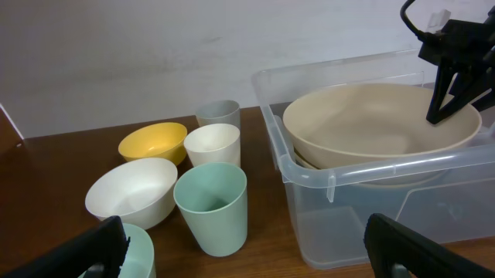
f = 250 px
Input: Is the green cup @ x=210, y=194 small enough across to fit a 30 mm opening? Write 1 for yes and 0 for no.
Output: 0
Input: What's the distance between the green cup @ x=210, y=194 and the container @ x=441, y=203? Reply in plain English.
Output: About 223 mm apart.
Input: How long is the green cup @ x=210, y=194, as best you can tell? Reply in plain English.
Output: I make the green cup @ x=210, y=194 about 97 mm.
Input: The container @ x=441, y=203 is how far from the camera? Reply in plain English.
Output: The camera is 202 mm from the container @ x=441, y=203.
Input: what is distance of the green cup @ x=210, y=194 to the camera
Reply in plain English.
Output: Roughly 297 mm.
